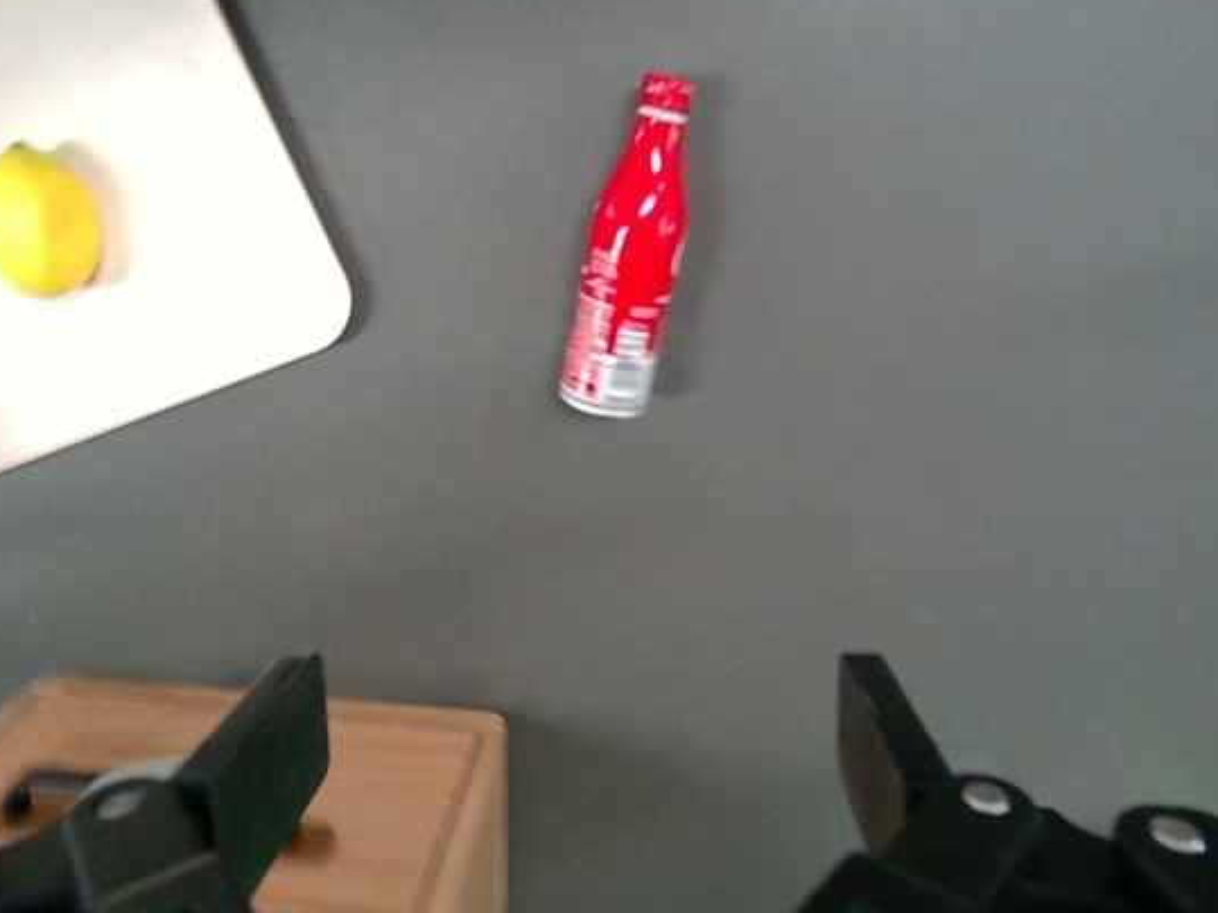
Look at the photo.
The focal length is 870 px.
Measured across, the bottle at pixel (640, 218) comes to 5.1 cm.
